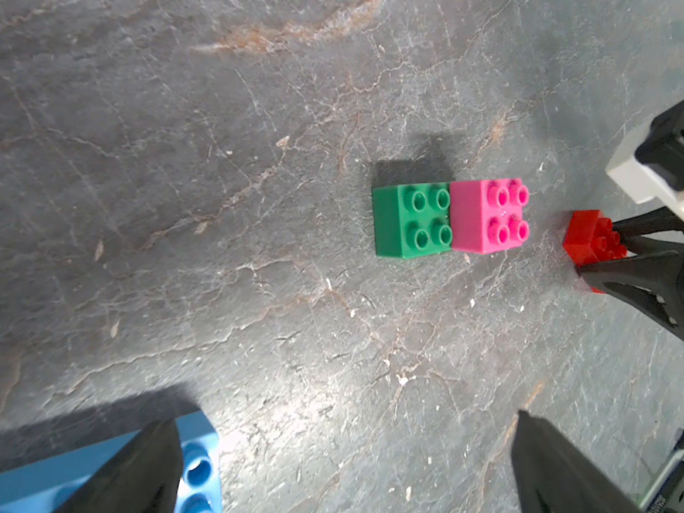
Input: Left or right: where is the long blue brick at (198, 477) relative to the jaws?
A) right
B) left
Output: B
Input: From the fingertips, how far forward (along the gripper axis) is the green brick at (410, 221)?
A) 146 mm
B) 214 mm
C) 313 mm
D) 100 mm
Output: D
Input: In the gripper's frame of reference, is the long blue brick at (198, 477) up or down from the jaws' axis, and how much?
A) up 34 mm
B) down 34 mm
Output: B
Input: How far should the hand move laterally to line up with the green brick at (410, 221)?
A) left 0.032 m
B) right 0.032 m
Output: B
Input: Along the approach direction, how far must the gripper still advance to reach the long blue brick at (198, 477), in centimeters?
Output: 1.5 cm
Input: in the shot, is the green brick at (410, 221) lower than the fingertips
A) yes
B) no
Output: B
